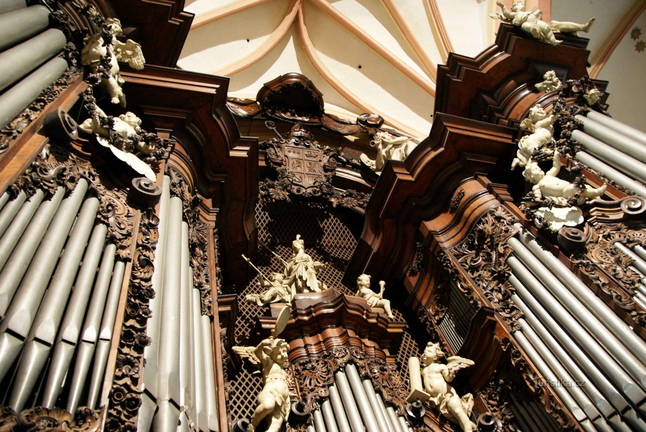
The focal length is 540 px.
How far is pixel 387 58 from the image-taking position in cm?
1250

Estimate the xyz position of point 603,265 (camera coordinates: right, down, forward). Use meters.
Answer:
(2.61, 0.46, 4.99)

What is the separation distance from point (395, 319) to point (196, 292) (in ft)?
10.3

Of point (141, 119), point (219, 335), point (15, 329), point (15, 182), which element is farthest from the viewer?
point (141, 119)

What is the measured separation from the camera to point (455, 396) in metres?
5.54

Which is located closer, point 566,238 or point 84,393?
point 84,393

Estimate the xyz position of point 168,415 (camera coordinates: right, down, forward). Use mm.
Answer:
(-838, 1084, 2898)

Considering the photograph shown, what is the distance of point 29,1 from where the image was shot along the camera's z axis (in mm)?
4609

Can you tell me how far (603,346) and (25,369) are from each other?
4154mm

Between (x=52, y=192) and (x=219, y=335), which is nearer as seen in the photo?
(x=52, y=192)

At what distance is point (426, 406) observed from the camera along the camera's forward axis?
546 cm

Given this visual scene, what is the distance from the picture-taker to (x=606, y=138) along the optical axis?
243 inches

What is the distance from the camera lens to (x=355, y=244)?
8.70 meters

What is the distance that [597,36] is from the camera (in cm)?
1105

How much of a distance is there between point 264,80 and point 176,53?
5.40 metres

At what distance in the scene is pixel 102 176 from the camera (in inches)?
164

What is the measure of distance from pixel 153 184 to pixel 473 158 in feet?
14.3

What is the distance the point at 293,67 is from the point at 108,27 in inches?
293

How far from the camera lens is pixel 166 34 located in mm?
6617

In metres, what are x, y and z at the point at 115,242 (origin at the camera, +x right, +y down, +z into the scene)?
(-1.40, 0.18, 3.60)

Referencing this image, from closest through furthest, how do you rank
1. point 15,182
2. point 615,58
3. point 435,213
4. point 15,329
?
point 15,329 < point 15,182 < point 435,213 < point 615,58

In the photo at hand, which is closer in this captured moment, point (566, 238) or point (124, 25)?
point (566, 238)

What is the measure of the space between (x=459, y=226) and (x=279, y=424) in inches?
137
